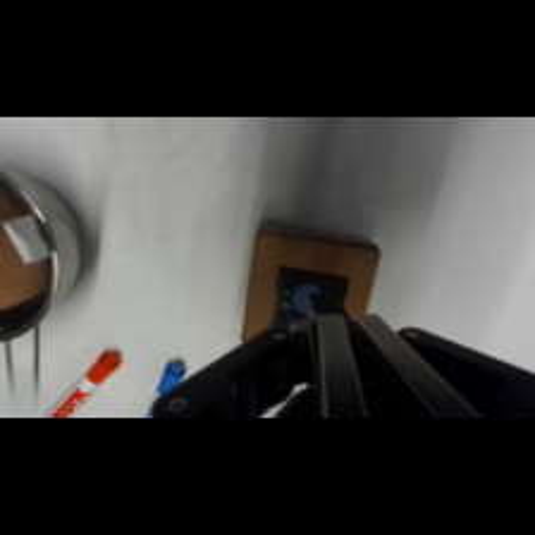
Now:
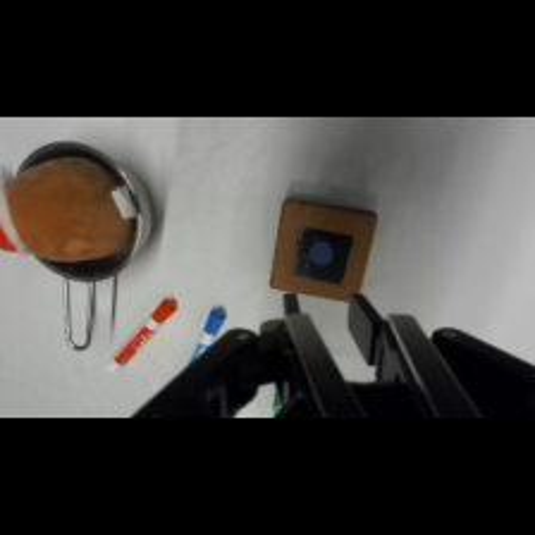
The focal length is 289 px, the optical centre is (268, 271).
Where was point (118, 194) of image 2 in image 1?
[15, 229]
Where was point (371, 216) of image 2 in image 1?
[373, 250]
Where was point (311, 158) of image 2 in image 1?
[292, 174]
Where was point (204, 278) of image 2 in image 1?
[156, 324]
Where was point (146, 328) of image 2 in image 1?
[80, 391]
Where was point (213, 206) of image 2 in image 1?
[165, 234]
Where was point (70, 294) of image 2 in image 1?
out of view
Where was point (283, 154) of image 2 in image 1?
[255, 167]
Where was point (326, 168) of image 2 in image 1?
[311, 186]
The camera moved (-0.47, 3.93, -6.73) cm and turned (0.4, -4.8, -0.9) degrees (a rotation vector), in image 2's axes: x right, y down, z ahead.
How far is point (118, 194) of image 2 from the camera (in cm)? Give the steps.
Same point in image 1: (15, 229)
Lens distortion: small
Without the rotation = (15, 229) rotated by (-0.4, 4.8, 0.9) degrees = (56, 230)
Disparity in x = 56 - 118 = -62 px
Pixels from centre = 56 - 268 = -212 px
Depth = (focal length * move right - pixels from centre * move ahead) / disparity = (289 * (-0.47) - (-212) * (-6.73)) / (-62) = (-135.83 - 1426.76) / (-62) = -1562.59 / (-62) = 25.2 cm
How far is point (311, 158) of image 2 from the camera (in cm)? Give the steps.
Same point in image 1: (292, 174)
Lens distortion: small
Without the rotation = (292, 174) rotated by (-0.4, 4.8, 0.9) degrees = (318, 176)
Disparity in y = 176 - 158 = 18 px
Pixels from centre = 176 - 271 = -95 px
Depth = (focal length * move down - pixels from centre * move ahead) / disparity = (289 * 3.93 - (-95) * (-6.73)) / 18 = (1135.77 - 639.35) / 18 = 496.42 / 18 = 27.6 cm
